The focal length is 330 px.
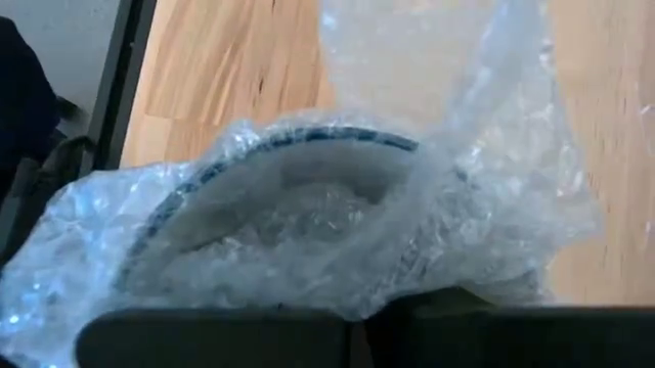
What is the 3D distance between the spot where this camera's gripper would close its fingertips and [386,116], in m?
0.08

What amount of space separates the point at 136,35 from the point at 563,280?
9.83 inches

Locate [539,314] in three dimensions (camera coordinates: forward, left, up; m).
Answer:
(0.035, -0.022, -0.014)

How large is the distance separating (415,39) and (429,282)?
0.497 ft

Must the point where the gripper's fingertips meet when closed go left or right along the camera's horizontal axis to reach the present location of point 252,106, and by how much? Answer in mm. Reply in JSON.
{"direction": "left", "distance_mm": 48}

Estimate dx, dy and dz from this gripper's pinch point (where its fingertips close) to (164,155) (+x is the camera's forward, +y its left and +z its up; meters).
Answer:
(0.053, 0.090, 0.033)

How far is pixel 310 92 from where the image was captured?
16.9cm

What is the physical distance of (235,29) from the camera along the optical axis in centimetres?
17.0

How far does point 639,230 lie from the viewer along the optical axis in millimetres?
171

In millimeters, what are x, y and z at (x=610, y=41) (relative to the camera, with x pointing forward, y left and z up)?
(180, -155, 79)

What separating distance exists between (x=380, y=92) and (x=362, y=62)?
0.02 metres

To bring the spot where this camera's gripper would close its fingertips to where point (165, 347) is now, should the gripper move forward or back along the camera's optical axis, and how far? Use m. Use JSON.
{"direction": "back", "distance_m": 0.075}

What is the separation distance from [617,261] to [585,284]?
0.070 feet

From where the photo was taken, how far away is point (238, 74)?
0.551ft

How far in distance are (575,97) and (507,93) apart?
0.123ft

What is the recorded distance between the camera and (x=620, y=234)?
170mm

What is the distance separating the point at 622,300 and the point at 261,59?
0.22 meters

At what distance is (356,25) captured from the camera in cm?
17.6

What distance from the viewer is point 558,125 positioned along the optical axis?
17.3cm

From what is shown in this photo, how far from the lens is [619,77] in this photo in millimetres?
178

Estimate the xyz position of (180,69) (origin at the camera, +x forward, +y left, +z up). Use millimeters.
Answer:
(167, 74, 59)

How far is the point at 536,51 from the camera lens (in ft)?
0.58
